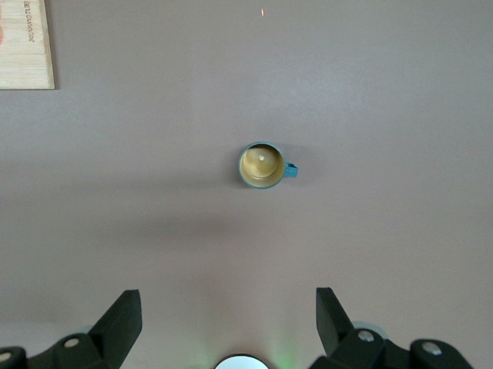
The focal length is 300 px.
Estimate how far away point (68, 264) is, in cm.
66.9
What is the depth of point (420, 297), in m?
0.653
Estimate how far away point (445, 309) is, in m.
0.656
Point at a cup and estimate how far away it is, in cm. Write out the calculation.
Position in the image: (263, 164)
Endpoints: (245, 148), (278, 182)
Span in the image = √((278 − 245)² + (182 − 148)²) = 47 px
Real span ≈ 9.4 cm
Depth = focal length × real span ÷ span in the image = 300 × 9.4 ÷ 47 = 60.0 cm
